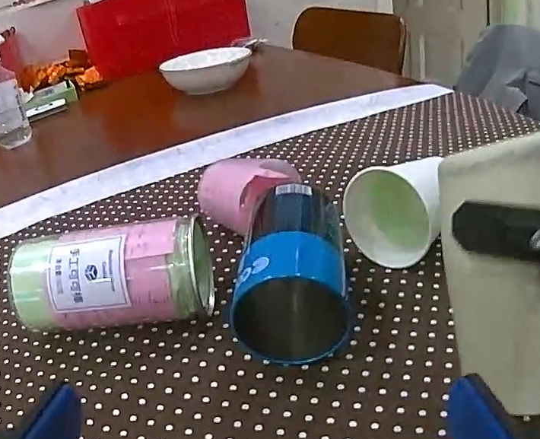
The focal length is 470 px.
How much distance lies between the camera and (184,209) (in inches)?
17.77

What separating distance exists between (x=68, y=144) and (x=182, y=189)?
12.20 inches

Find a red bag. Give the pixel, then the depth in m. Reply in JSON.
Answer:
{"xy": [163, 20], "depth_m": 1.067}

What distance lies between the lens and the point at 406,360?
0.262 meters

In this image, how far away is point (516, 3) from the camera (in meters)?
1.948

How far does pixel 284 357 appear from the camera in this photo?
268 mm

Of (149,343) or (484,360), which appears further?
(149,343)

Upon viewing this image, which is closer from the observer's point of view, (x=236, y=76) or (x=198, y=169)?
(x=198, y=169)

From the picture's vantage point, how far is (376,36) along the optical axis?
1.043 m

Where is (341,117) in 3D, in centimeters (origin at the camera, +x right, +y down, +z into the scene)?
(9.7, -13.8, 61.7)

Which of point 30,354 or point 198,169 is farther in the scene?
point 198,169

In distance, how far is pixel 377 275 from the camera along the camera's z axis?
0.332 m

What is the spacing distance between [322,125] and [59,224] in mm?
344

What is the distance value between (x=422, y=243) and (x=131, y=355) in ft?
0.702

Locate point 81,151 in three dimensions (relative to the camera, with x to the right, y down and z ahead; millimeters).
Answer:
(-277, -104, 648)

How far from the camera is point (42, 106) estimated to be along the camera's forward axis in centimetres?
91.9

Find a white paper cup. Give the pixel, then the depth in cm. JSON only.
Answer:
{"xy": [392, 214], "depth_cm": 34.9}

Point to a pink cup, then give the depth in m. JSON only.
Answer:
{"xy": [239, 192], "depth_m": 0.352}

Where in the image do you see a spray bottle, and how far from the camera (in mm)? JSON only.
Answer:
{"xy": [4, 100], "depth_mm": 720}

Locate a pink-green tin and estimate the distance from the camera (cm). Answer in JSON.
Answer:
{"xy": [114, 275], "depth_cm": 27.6}

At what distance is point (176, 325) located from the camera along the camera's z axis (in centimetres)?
31.0

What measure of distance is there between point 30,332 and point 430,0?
257.3 cm

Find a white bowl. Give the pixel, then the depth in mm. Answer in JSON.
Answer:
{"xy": [204, 69], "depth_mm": 774}
